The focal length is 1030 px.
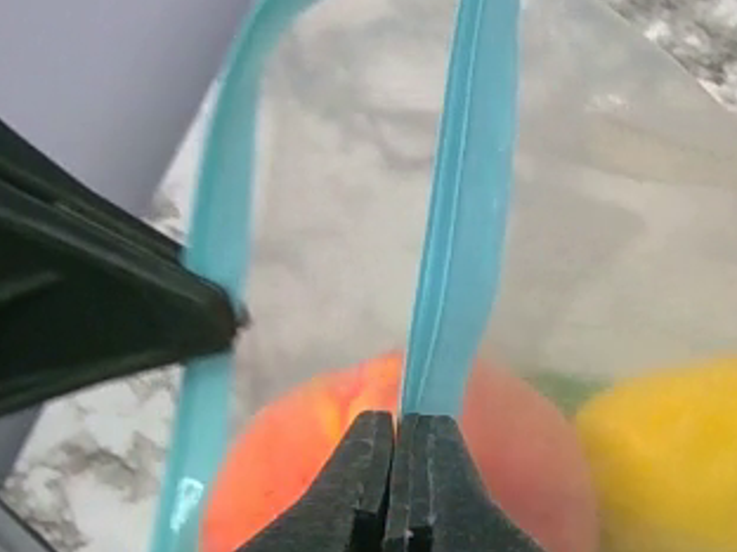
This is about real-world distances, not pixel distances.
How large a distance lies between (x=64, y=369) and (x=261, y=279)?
45mm

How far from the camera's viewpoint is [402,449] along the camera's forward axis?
0.128 metres

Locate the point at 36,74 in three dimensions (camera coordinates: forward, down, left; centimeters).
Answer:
(72.0, -13.7, 22.4)

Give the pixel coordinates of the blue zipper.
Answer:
[464, 135]

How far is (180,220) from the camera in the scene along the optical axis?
0.715 meters

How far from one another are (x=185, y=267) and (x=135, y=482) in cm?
45.2

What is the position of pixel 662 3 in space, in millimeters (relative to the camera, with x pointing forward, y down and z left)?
(514, -139, -150)

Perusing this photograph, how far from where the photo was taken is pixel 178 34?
30.66 inches

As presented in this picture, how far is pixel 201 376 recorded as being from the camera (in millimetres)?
212

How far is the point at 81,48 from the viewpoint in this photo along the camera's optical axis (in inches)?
29.00

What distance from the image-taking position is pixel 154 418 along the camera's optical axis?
64.4 cm

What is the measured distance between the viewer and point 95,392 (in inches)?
27.38

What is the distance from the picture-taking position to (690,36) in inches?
19.45
